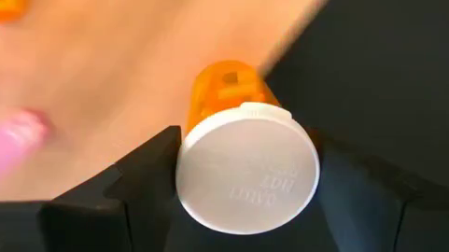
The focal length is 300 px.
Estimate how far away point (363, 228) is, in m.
0.072
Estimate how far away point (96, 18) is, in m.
0.162
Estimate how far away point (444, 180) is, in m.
0.229
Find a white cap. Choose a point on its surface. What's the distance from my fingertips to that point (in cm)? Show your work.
Where the fingertips would meet: at (245, 140), depth ≈ 11.0 cm
White cap: at (246, 178), depth ≈ 8.8 cm
Ahead = object depth - fingertip depth = 8.8 - 11.0 = -2.2 cm
Right of the fingertips ≈ -0.2 cm
Down from the fingertips ≈ 0.8 cm
Total distance = √(ahead² + right² + down²) = √((-2.2)² + (-0.2)² + 0.8²) = 2.3 cm
